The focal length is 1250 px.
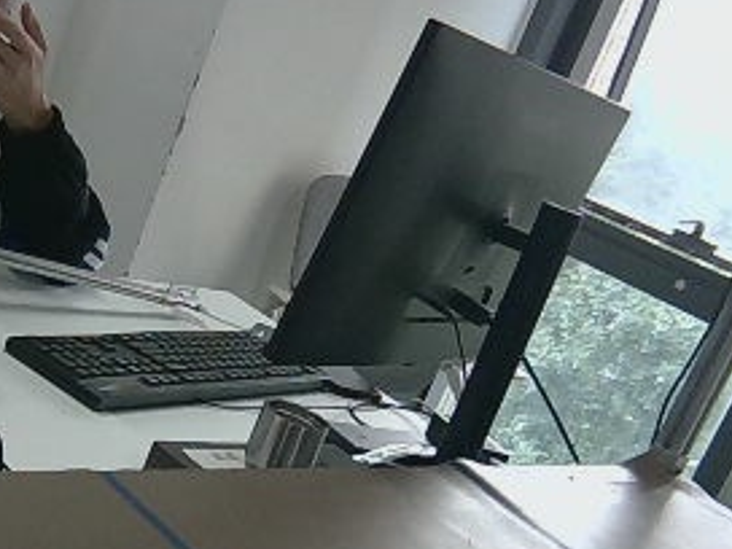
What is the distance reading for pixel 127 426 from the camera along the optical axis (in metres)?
1.184

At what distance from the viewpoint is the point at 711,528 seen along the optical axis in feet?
4.248

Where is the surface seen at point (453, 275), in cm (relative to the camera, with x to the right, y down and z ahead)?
(8.6, 0.2, 127.7)

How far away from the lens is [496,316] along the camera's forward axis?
127.1 cm

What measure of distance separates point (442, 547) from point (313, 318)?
24.8 cm

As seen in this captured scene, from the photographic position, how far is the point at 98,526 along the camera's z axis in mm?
736

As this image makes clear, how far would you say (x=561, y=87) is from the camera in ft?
4.182

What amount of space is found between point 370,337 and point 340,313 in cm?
7.7

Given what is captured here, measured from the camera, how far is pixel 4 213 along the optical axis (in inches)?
59.29

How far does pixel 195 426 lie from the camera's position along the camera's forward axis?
1.260 meters

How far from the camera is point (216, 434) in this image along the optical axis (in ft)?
4.137

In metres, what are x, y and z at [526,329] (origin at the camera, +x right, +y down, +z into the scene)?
(0.156, 0.056, 1.267)

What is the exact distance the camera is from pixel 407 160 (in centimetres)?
109.2

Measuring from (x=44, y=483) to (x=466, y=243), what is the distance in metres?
0.608

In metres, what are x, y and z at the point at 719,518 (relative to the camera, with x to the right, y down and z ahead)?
(0.366, 0.255, 1.344)

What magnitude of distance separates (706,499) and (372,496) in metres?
0.554
